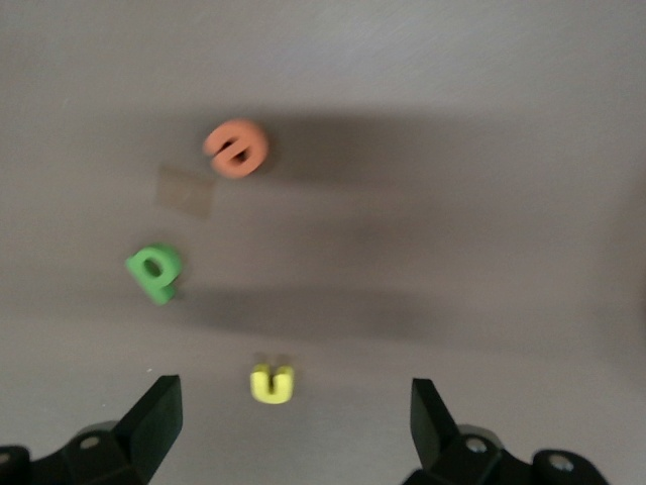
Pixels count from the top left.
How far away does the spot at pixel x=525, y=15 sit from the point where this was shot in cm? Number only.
16.0
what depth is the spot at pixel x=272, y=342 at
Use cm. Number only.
23.3
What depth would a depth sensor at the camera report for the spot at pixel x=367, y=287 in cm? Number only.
21.4
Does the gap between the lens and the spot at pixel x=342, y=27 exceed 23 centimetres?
No
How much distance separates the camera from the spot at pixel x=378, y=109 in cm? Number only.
17.9
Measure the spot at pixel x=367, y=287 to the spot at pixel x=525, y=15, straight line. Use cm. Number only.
14.3
